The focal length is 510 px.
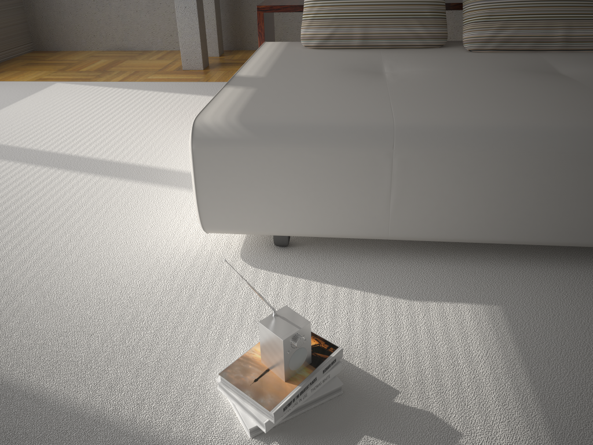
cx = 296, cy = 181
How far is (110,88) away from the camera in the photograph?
4210 millimetres

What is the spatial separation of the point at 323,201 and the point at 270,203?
0.18 metres

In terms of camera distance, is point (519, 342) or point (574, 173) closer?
point (519, 342)

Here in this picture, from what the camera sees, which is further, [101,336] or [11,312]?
[11,312]

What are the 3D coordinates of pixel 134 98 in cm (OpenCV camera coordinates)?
(-124, -63, 391)

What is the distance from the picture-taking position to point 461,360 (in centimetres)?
141

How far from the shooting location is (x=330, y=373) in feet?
4.28

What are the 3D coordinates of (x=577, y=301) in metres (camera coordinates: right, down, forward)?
(0.89, 0.38, 1.63)

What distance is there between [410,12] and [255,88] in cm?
110

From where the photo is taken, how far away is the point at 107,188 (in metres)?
2.47

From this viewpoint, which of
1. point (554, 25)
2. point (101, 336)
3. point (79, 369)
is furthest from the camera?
point (554, 25)

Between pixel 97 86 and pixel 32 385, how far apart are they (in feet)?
10.9

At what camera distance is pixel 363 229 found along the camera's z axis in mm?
1780

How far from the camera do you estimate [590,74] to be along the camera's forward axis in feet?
7.14

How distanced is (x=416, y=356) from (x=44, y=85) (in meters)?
4.05

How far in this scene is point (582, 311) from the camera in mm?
1581

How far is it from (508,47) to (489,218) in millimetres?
1257

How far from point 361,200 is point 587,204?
721 mm

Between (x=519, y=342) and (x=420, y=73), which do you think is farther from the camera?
(x=420, y=73)

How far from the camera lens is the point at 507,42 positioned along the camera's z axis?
8.41 ft

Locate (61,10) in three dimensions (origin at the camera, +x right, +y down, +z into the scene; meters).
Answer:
(-2.58, -1.87, 5.60)

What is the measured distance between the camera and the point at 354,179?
1.70 m

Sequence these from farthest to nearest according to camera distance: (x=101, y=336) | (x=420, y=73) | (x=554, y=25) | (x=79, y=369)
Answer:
(x=554, y=25) → (x=420, y=73) → (x=101, y=336) → (x=79, y=369)
